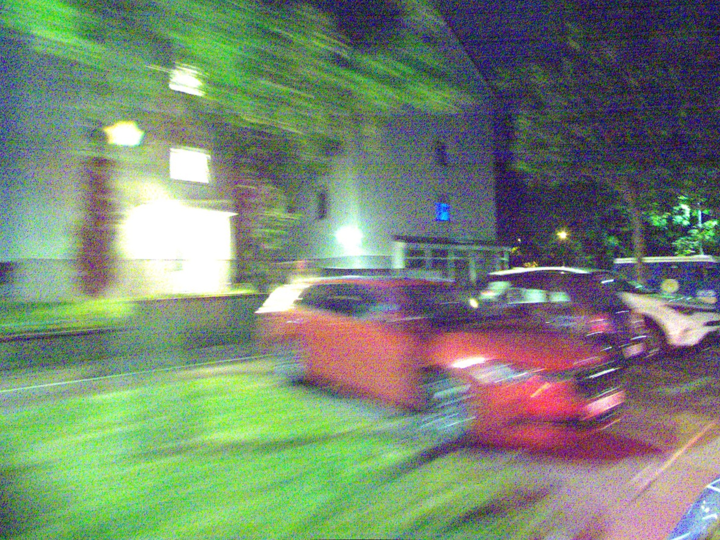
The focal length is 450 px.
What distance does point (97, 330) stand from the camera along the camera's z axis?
27.4ft

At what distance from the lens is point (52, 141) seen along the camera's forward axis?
11829 millimetres

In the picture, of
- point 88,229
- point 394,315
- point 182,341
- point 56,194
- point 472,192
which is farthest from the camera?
point 472,192

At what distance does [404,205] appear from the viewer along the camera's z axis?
20.4 metres

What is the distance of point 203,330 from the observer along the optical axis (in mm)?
9645

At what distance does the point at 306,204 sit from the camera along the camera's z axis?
21464 millimetres

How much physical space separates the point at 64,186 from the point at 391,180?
12416 mm

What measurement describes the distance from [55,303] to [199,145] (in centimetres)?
870

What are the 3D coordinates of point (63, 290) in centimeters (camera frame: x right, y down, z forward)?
(-785, 54, 1190)

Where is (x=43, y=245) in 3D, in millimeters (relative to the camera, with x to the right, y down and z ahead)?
(-8165, -601, 11581)

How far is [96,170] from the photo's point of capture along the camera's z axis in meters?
11.2

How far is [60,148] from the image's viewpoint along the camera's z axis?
11932mm

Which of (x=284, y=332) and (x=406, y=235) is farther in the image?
(x=406, y=235)

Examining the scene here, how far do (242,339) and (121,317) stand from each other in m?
2.54

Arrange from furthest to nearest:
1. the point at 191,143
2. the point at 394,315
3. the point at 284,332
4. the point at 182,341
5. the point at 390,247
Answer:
the point at 390,247, the point at 182,341, the point at 284,332, the point at 394,315, the point at 191,143

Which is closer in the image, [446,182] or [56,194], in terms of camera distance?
[56,194]

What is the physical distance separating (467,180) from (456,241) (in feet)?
12.6

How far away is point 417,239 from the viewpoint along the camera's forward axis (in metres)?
20.1

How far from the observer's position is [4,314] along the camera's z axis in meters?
8.46

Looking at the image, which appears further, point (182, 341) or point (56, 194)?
point (56, 194)

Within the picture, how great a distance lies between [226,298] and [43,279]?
5.42 metres

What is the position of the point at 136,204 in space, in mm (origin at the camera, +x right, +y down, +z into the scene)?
(-6564, -1851, 13128)

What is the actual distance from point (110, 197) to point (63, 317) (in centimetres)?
382
